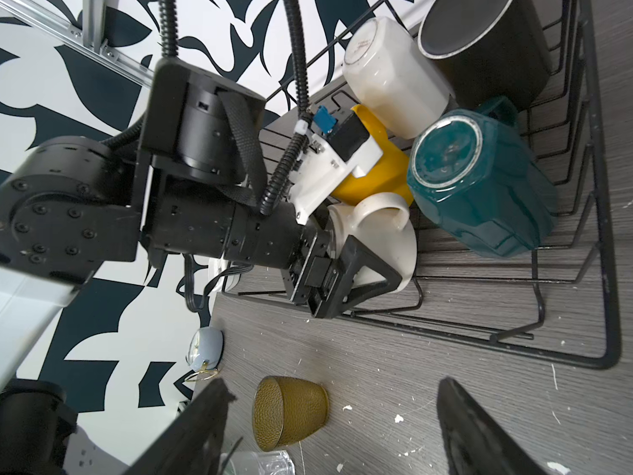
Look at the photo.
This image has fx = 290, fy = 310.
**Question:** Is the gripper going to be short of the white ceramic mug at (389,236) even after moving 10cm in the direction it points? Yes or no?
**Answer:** yes

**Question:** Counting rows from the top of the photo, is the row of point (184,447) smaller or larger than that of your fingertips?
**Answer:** The row number is larger for point (184,447).

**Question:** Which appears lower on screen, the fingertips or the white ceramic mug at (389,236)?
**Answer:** The fingertips are lower in the frame.

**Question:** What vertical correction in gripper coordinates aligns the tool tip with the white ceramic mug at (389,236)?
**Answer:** Move 4.0cm down.

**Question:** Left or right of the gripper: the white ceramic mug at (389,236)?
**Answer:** For the white ceramic mug at (389,236), it's right.

